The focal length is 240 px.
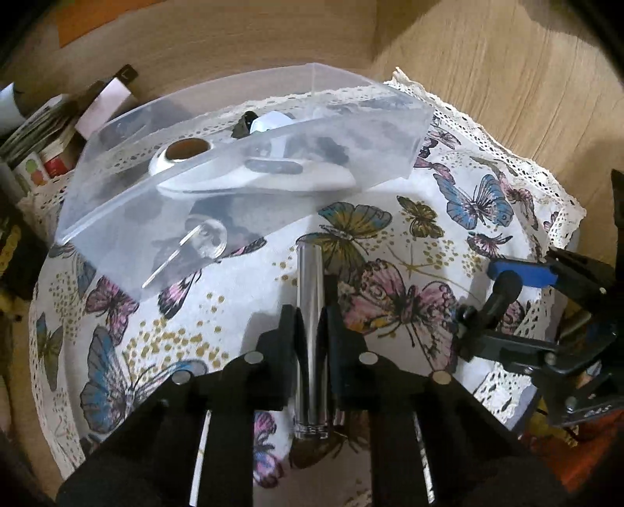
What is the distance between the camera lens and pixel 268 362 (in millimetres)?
78

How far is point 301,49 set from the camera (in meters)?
0.287

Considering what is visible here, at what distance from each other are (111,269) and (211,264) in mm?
63

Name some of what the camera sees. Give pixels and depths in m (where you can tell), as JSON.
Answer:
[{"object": "butterfly-printed cloth", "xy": [390, 234], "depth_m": 0.163}, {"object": "clear plastic box", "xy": [156, 218]}, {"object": "slim shiny silver metal tube", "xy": [311, 311], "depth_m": 0.115}]

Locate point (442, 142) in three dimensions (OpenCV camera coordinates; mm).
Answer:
(179, -149, 268)

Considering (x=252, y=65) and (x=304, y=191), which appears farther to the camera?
(x=252, y=65)

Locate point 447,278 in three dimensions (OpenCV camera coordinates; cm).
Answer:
(9.3, 1.8, 14.5)

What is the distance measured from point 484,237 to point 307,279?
161 millimetres

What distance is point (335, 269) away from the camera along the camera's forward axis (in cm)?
14.4

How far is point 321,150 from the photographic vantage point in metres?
0.126

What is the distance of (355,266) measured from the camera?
5.77 inches

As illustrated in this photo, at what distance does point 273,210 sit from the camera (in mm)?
142

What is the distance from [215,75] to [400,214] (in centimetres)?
31.6

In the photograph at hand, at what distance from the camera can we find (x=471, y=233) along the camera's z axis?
17.2cm

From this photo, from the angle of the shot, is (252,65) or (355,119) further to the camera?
(252,65)

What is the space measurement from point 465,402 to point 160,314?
0.150 m

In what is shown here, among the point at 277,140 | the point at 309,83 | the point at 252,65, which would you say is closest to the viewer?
the point at 277,140

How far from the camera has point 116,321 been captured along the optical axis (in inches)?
4.28
